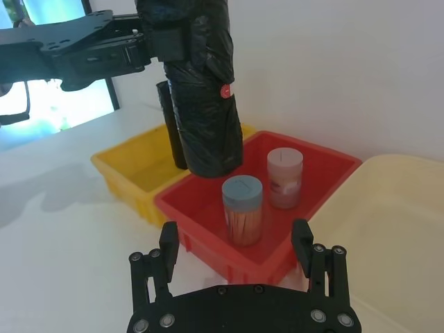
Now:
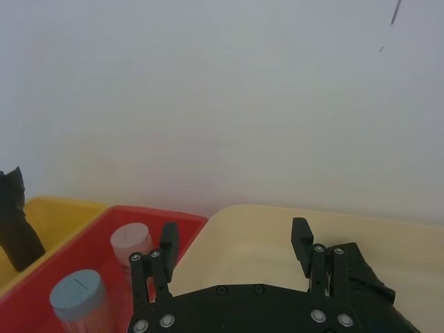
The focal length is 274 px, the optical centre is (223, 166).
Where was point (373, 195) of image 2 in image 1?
out of view
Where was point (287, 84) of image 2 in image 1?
out of view
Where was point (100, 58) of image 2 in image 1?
out of view
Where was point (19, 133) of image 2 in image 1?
hidden
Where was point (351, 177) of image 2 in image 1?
out of view
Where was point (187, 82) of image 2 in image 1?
[382, 15]
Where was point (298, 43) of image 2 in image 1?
out of view
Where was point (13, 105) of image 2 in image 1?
hidden
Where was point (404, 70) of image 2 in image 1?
out of view
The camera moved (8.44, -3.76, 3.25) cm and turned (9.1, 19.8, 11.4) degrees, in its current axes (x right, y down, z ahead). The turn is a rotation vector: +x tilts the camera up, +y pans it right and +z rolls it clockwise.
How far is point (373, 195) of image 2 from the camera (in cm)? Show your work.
Match in image 1: out of view, so can't triangulate
Depth ≈ 34.1 cm
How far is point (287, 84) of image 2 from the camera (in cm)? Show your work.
Match in image 1: out of view, so can't triangulate
Depth ≈ 32.4 cm
